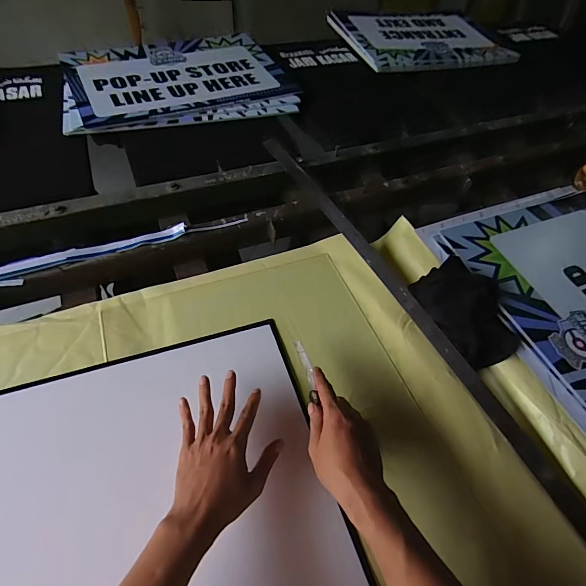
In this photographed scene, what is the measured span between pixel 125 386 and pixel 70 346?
4.36 inches

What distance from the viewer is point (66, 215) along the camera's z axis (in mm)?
692

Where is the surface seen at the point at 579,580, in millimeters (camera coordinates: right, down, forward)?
(343, 343, 444)

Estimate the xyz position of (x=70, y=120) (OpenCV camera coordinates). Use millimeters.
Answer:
(-528, -410, 885)

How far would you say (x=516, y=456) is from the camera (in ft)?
1.728

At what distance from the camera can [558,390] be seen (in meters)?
0.580

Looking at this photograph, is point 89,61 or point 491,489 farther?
point 89,61

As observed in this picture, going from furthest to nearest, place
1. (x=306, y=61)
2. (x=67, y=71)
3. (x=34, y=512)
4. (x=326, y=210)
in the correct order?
(x=306, y=61) → (x=67, y=71) → (x=326, y=210) → (x=34, y=512)

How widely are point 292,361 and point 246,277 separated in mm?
182

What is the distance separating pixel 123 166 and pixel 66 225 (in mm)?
224

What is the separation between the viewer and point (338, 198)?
781 mm

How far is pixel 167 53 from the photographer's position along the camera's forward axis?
111.2cm

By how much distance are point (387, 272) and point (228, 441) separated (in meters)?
0.401

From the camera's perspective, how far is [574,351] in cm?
60.6

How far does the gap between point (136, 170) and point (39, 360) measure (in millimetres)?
474

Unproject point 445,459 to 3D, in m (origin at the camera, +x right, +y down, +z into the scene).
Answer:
(0.211, 0.229, 0.513)

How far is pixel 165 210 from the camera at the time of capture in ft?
2.562

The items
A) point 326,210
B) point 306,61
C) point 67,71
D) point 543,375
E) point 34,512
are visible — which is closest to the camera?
point 34,512

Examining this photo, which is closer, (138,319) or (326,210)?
(138,319)

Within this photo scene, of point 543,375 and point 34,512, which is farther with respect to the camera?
point 543,375

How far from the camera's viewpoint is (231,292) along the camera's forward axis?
2.167 ft

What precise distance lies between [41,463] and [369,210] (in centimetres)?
72.3

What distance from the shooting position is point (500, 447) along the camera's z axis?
1.741 feet
